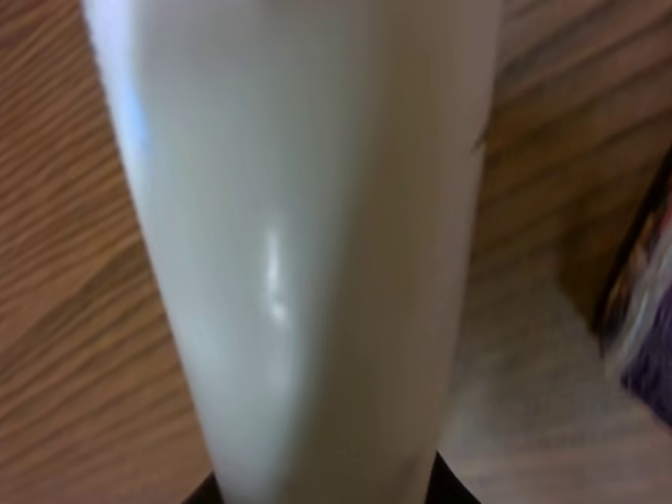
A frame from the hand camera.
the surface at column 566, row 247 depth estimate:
14 cm
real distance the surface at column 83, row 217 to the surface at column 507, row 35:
16 cm
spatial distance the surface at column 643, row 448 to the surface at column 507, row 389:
5 cm
